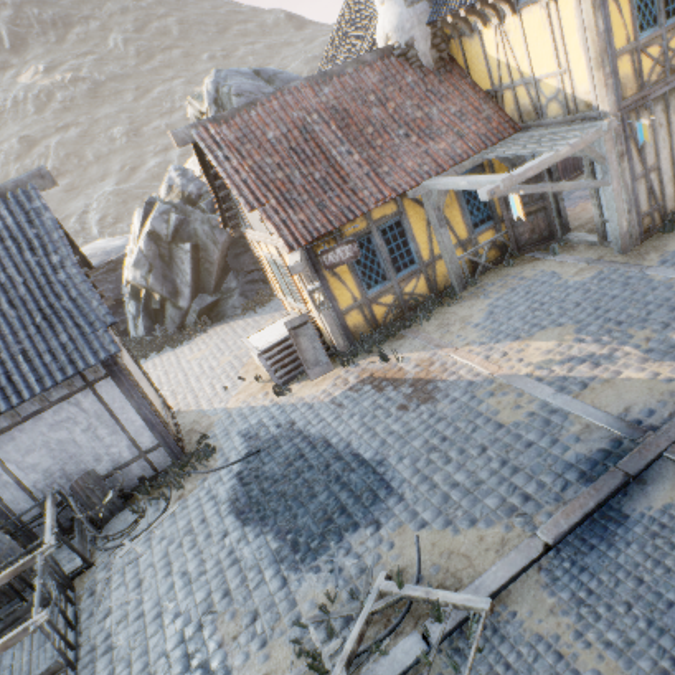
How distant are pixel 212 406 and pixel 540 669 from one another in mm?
10137

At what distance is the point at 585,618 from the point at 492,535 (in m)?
1.52

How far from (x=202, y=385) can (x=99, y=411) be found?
4.41m

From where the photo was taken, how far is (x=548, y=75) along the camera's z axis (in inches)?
441

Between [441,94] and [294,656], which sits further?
[441,94]

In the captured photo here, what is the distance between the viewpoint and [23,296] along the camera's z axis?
10.1m

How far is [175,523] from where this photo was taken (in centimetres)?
973

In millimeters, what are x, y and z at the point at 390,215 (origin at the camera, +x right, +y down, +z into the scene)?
(1290, -2823, 12373)

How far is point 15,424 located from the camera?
10.2 m

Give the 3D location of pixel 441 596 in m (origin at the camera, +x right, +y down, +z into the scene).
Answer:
(1.20, 2.97, 5.81)

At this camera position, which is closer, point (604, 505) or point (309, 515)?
point (604, 505)

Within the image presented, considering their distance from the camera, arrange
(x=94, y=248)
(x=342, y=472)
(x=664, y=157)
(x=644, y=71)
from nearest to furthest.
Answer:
(x=342, y=472) → (x=644, y=71) → (x=664, y=157) → (x=94, y=248)

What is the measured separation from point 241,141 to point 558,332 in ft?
26.5

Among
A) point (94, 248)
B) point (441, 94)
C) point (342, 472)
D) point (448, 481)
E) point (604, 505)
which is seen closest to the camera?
point (604, 505)

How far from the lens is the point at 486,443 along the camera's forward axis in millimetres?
7993

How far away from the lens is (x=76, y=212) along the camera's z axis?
54795 mm

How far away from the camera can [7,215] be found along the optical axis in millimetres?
10591

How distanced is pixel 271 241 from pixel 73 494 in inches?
262

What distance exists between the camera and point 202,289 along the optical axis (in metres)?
20.1

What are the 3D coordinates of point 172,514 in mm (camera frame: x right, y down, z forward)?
(-3006, 3301, 10057)

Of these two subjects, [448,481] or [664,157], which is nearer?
[448,481]

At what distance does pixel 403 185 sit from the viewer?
11993 millimetres

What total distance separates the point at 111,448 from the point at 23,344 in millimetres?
2585
